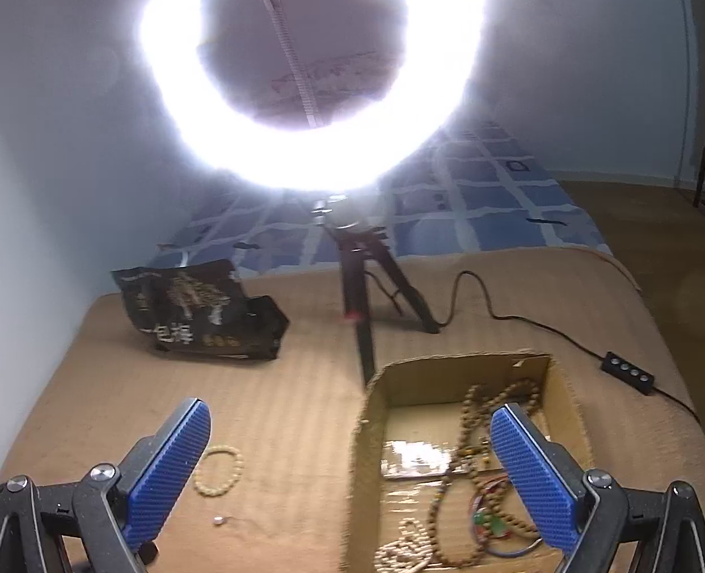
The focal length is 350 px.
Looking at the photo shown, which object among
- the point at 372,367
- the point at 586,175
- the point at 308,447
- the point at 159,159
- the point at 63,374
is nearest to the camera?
the point at 308,447

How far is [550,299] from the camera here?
40.7cm

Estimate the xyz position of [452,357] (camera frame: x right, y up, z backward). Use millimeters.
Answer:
(87, -61, -291)

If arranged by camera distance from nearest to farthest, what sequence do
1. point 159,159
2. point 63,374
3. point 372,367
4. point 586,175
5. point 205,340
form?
point 372,367 < point 205,340 < point 63,374 < point 159,159 < point 586,175

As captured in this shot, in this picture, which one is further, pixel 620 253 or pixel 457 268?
pixel 620 253

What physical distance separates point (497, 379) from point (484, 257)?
0.823 feet

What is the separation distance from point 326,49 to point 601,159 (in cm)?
137.0

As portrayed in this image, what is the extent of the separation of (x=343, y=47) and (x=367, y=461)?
1.394 meters

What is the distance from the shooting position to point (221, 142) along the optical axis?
0.881 feet

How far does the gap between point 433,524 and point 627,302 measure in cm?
38.5

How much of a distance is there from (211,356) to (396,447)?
286 mm

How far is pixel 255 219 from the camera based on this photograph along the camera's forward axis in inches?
32.15

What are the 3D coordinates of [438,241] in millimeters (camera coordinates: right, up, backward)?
(147, 76, -581)

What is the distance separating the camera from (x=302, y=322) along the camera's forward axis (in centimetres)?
46.8

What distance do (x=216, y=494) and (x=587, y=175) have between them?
6.155 feet

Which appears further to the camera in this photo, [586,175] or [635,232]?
[586,175]

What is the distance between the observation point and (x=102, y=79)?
1.870 feet

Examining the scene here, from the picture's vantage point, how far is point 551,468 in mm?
71

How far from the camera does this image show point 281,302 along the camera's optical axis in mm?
513

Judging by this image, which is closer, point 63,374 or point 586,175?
point 63,374

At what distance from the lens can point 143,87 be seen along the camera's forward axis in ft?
2.343

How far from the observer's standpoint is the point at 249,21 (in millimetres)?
1026

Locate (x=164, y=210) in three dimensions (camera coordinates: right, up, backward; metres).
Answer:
(-0.516, 0.215, -0.850)
